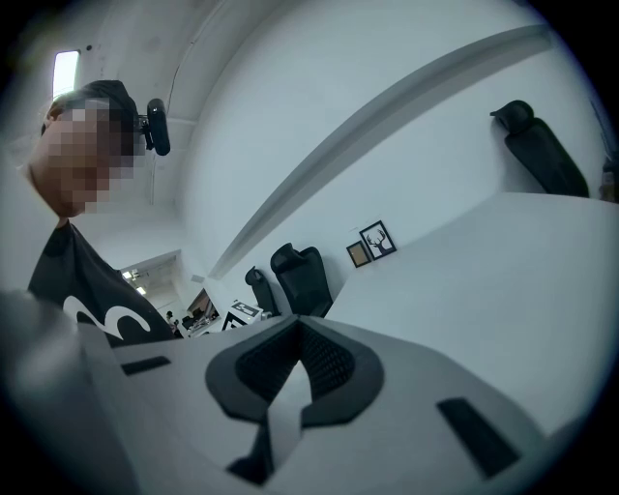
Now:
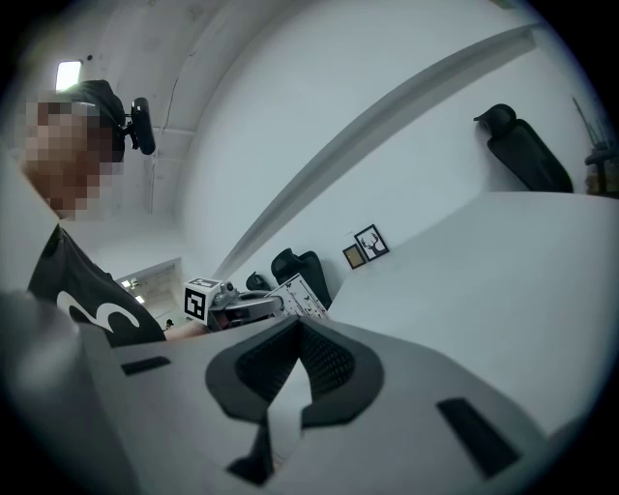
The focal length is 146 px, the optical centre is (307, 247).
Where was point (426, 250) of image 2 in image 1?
[437, 251]
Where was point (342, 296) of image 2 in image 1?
[345, 295]
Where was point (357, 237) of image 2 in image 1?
[362, 233]
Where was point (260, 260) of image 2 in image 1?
[260, 254]
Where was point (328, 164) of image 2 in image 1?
[333, 155]
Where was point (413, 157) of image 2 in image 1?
[425, 149]
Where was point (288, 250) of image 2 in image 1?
[288, 245]
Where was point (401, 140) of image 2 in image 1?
[413, 131]
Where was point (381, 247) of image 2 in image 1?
[388, 246]
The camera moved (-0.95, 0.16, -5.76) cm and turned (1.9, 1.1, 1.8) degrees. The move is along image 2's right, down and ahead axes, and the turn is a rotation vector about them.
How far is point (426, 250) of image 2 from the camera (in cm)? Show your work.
In image 1: (437, 251)
Lens distortion: too large to triangulate
Estimated depth ≈ 51.3 cm
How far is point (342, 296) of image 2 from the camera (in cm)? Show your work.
In image 1: (345, 295)
Lens distortion: small
Corrected for the turn = (345, 295) rotated by (-1.9, -1.1, -1.8) degrees = (344, 299)
Parallax in y = 299 - 296 = 3 px, too small to triangulate
Estimated depth ≈ 68.3 cm
